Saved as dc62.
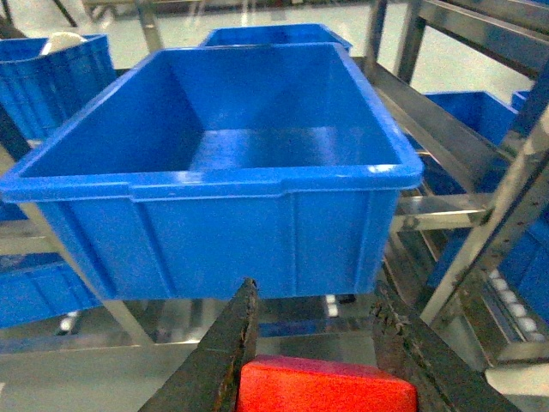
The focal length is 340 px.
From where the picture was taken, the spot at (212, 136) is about 28.6 inches away.
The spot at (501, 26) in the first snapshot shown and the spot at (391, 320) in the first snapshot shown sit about 29.9 inches from each other.
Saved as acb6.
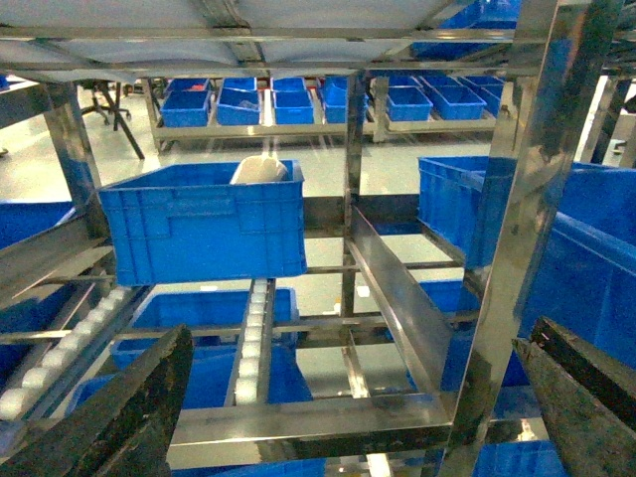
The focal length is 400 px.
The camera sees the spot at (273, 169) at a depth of 35.3 inches.
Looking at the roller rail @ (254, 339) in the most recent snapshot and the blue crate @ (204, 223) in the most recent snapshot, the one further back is the blue crate.
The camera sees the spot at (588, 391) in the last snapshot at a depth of 3.2 inches.
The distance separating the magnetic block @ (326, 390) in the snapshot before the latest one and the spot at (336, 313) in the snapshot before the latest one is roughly 32.7 inches.
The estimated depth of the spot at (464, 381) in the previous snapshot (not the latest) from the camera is 2.5 inches.
